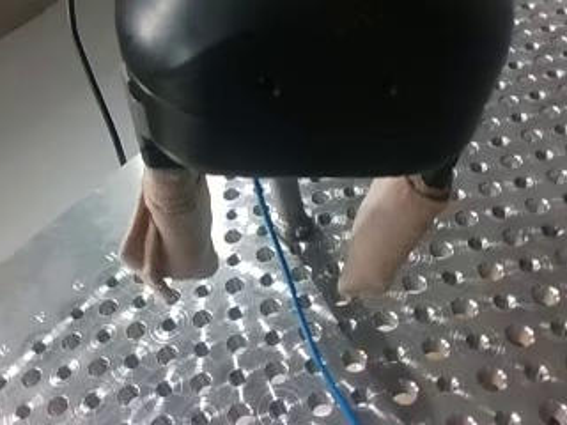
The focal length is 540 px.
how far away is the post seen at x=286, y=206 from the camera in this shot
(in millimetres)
228 mm
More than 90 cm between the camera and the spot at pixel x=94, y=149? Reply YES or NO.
YES
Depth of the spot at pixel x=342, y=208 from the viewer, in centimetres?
24.5 cm
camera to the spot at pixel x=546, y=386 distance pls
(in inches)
6.9 in
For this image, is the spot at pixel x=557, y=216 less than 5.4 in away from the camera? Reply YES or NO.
NO
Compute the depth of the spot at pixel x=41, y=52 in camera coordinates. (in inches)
79.2 in
